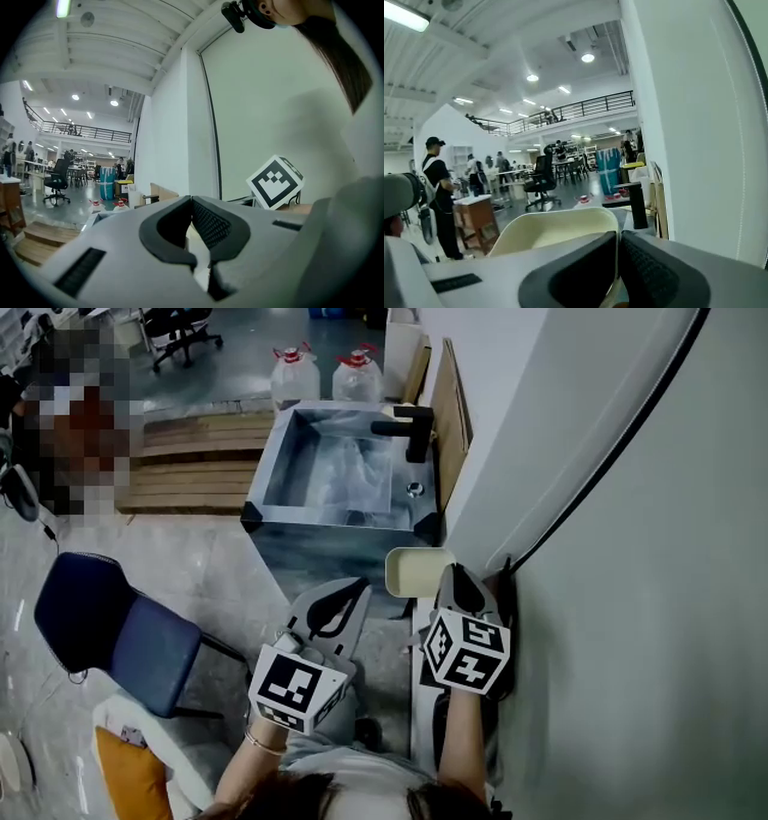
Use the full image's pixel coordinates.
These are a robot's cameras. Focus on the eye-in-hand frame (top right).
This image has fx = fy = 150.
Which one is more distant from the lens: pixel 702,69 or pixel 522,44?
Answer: Pixel 522,44
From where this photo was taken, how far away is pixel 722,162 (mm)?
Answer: 199 millimeters
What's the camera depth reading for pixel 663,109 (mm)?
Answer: 241 millimeters
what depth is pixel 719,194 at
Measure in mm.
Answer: 203 millimeters
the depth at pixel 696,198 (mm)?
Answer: 222 millimeters
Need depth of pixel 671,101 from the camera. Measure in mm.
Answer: 234 millimeters
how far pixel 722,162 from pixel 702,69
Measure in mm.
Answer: 186 millimeters
